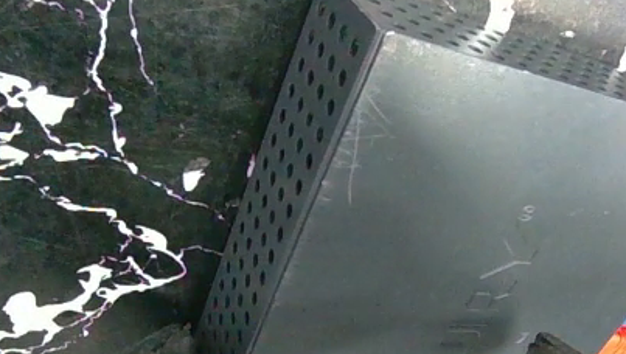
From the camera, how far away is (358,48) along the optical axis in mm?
102

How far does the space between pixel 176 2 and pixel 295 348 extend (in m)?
0.064

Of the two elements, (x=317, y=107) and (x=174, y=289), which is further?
(x=174, y=289)

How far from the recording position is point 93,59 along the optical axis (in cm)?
11.2

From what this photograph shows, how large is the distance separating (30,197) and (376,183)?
0.060 meters

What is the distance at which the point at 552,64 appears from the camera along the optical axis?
0.118 meters

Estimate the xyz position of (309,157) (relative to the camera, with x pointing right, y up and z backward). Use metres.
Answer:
(0.000, 0.003, -0.111)

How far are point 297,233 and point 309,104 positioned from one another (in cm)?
2.1

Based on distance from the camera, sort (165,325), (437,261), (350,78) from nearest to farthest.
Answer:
(350,78)
(437,261)
(165,325)

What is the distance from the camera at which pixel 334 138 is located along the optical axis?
10.4 centimetres

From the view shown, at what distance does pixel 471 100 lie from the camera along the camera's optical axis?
0.107 m

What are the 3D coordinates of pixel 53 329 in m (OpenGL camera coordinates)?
(-0.053, -0.031, -0.139)

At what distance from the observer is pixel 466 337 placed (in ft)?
0.463

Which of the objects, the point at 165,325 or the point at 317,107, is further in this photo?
the point at 165,325

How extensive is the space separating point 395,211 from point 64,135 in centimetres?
5.7

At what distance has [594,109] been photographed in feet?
0.382

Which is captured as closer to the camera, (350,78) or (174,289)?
(350,78)

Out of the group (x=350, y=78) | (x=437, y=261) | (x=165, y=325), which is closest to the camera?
(x=350, y=78)

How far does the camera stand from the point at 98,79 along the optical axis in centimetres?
11.4

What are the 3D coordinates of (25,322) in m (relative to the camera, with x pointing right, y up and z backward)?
(-0.057, -0.029, -0.136)

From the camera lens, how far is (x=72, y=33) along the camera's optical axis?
0.108 m
